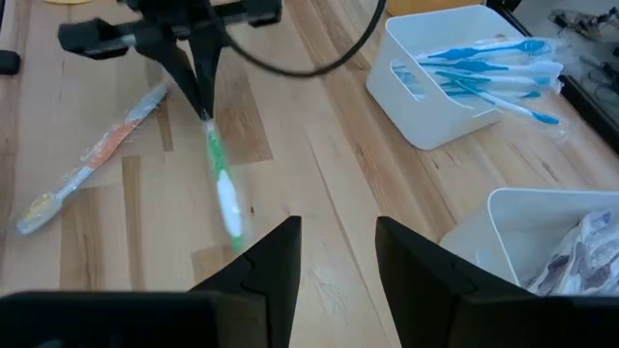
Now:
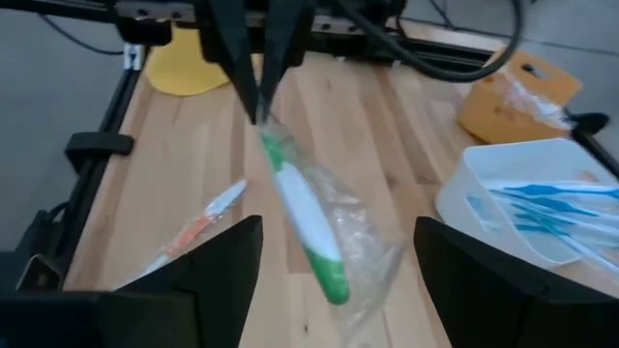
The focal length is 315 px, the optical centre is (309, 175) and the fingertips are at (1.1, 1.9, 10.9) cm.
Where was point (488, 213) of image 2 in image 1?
[417, 84]
